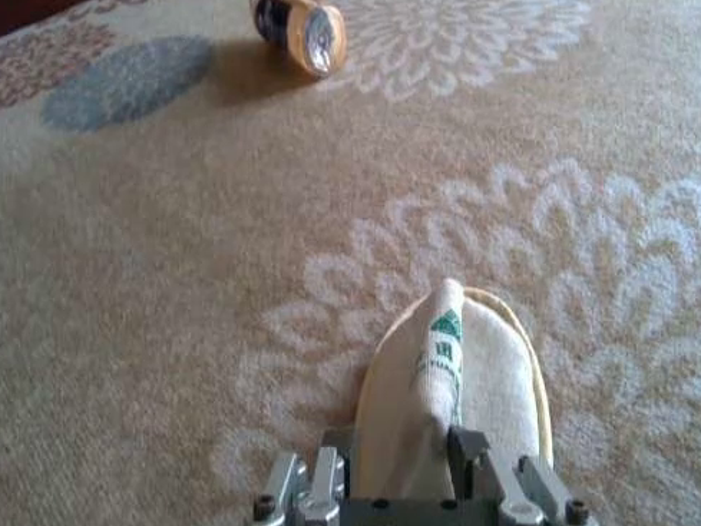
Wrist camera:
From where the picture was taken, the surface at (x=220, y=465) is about 27.2 centimetres away.
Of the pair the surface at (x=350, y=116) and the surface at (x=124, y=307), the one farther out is the surface at (x=350, y=116).
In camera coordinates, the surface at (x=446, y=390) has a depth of 20.3 centimetres.
